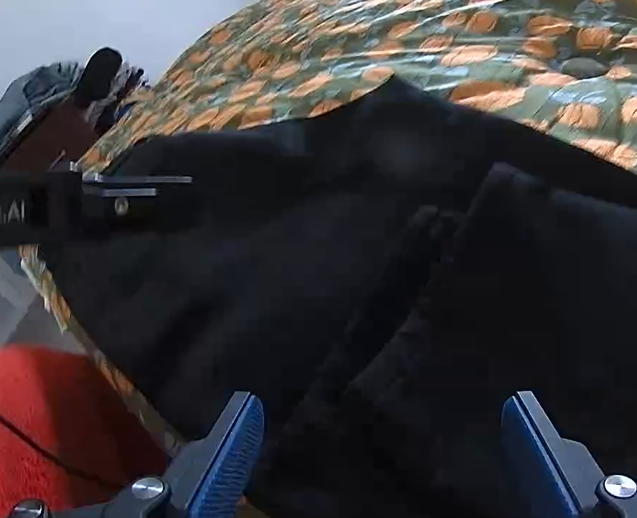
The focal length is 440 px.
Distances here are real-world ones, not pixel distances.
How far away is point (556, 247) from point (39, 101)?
1841 millimetres

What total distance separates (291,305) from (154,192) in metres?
0.088

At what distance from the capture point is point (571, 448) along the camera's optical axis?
0.076m

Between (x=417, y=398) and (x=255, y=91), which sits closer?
(x=417, y=398)

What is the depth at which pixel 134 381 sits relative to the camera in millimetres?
238

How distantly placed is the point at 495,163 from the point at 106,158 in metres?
0.653

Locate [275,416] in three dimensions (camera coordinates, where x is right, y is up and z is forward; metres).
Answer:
(-0.019, -0.066, 0.178)

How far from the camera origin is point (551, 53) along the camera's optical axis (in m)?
0.309

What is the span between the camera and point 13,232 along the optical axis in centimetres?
11.0

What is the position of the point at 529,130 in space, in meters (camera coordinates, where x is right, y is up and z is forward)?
(0.103, 0.066, 0.196)

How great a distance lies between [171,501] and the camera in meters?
0.069

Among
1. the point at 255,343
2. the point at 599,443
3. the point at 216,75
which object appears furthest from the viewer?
the point at 216,75

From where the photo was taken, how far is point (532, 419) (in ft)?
0.288

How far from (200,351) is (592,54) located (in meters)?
0.367

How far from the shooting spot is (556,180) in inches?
6.96

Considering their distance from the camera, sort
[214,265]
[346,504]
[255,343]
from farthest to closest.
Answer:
[214,265] > [255,343] > [346,504]

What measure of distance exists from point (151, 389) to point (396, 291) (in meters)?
0.143

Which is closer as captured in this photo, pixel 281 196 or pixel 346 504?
pixel 346 504

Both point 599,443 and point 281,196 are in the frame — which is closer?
point 599,443

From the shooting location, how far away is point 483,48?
34.0cm

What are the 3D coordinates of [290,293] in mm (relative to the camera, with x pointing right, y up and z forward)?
(-14, -17, 217)

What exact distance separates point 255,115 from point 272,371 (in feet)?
0.959

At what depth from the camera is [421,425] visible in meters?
0.147
